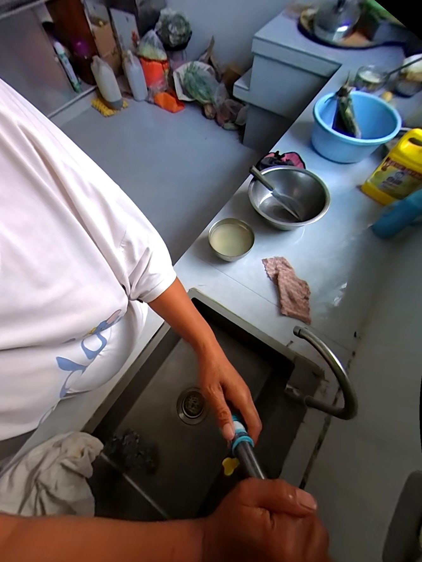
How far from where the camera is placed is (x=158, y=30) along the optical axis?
1.833m

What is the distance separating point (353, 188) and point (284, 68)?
103.5 cm

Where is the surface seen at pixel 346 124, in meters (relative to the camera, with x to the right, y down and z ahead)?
(0.528, -0.609, 0.812)

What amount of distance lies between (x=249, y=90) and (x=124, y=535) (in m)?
2.179

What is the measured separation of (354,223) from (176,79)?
2.228 meters

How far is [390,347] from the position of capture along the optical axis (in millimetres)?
734

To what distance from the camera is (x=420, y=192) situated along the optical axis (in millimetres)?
593

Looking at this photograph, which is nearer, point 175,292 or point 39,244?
point 39,244

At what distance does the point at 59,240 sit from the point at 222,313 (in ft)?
1.583

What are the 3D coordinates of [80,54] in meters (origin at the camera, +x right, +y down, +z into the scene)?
(-1.170, -2.030, 1.870)

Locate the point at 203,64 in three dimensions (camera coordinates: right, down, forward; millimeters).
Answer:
(-66, -2010, 1940)

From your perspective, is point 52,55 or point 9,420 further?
point 52,55

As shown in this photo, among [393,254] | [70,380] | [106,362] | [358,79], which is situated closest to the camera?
[70,380]

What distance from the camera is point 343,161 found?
85.0 cm

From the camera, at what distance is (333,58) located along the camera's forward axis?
1.181 meters

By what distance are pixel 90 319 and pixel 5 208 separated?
0.495ft

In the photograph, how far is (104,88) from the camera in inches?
75.81

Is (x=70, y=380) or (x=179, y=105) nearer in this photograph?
(x=70, y=380)

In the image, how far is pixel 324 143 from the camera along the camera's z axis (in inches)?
31.69

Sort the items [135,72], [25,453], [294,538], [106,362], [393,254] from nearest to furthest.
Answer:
[294,538] < [106,362] < [25,453] < [393,254] < [135,72]

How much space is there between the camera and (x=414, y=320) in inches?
26.97

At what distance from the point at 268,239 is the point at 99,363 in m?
0.629

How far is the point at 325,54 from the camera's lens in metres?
1.131
